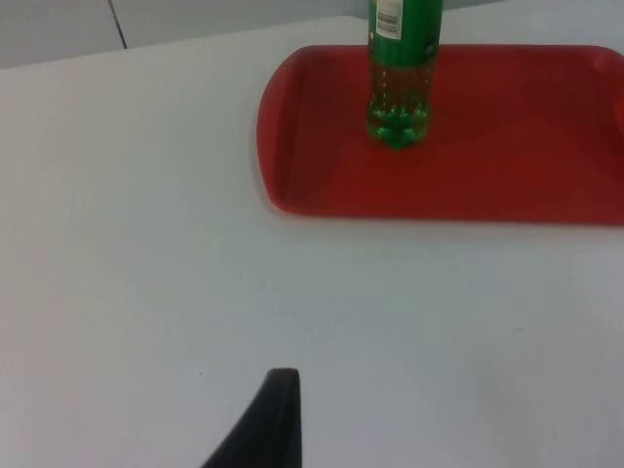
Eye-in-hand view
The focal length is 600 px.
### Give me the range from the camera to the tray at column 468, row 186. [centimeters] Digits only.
54.1

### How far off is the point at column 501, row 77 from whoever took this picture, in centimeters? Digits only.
64.1

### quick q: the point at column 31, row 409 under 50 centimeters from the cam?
yes

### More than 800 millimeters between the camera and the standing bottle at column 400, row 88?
no

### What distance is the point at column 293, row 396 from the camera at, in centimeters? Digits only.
10.4

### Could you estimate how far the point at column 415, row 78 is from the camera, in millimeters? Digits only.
522

